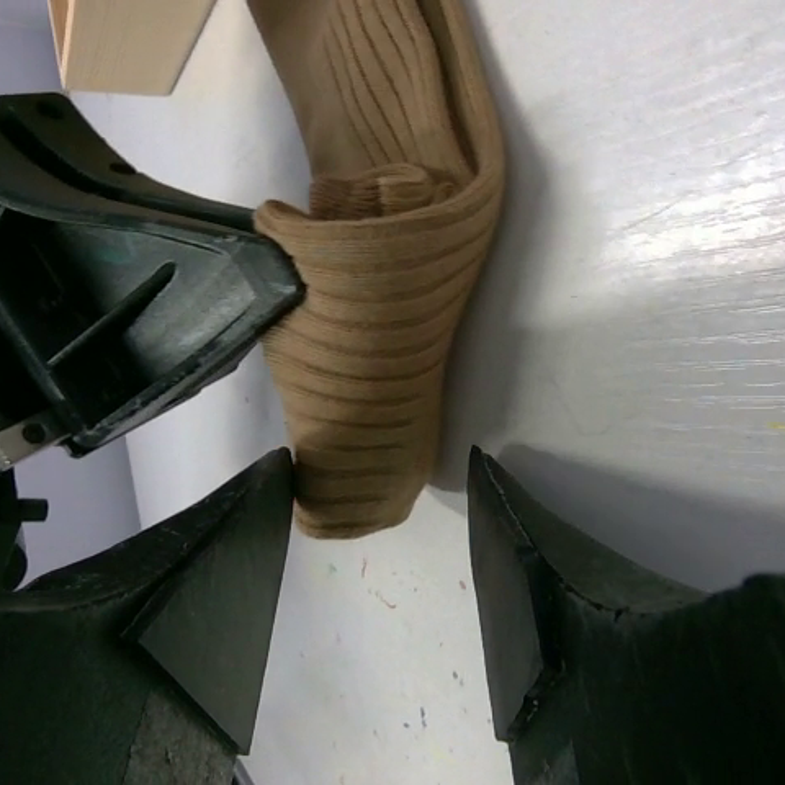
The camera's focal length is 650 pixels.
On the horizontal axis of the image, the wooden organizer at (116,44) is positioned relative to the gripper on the left.
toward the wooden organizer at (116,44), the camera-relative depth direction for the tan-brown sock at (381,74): farther
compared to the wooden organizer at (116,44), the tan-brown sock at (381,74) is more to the right in this shot.
